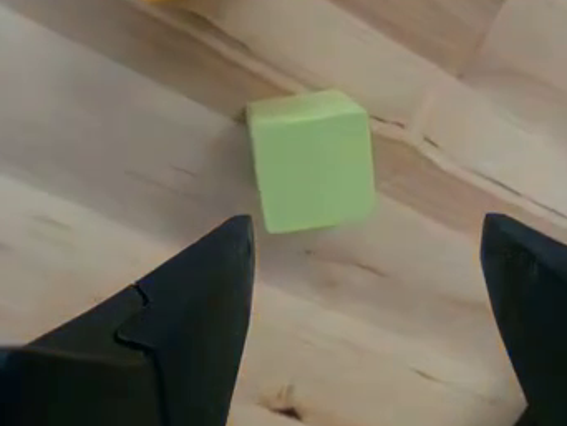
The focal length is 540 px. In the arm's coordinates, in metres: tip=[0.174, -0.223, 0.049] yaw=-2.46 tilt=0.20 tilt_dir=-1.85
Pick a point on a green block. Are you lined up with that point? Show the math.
Green block: pixel (310, 141)
Spot straight below the gripper: (344, 186)
Gap right in the picture ~ -0.009 m
Gap up in the picture ~ 0.013 m
Picture right, in the arm's axes = (cos(yaw), sin(yaw)) = (cos(-2.46), sin(-2.46)) = (-0.777, -0.630)
Picture up, in the arm's axes = (-sin(yaw), cos(yaw)) = (0.630, -0.777)
Move = gap right * picture right + gap up * picture up = -0.009 * (-0.777, -0.630) + 0.013 * (0.630, -0.777) = (0.015, -0.004) m
New position = tip + move = (0.174, -0.223) + (0.015, -0.004) = (0.189, -0.227) m
Length of the move = sqrt(0.015**2 + (-0.004)**2) = 0.016 m
Lined up (within 0.02 m)? 0.016 < 0.02, so yes
